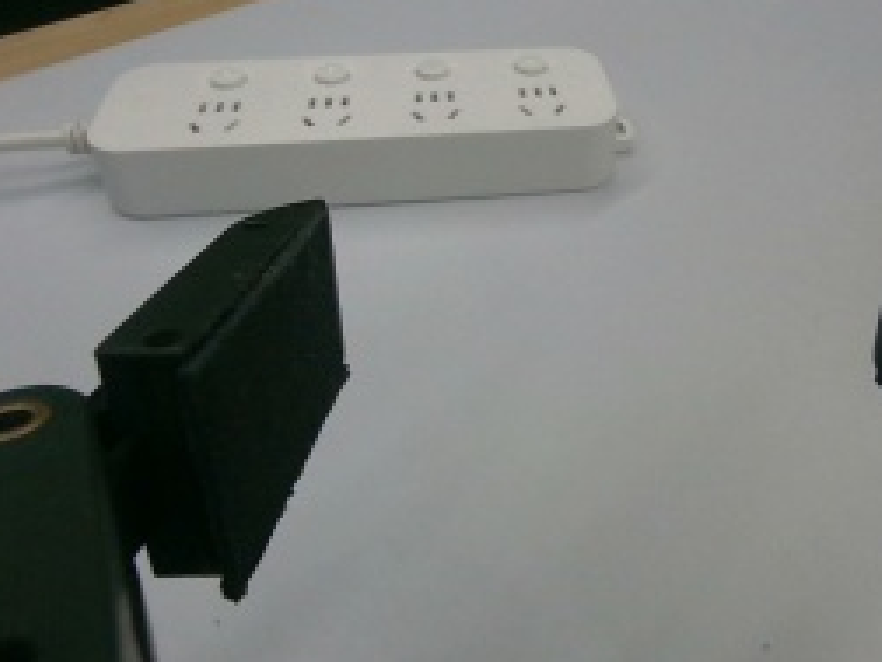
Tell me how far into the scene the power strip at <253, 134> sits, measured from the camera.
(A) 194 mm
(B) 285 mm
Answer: (B)
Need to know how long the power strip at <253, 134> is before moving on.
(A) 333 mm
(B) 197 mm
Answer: (B)
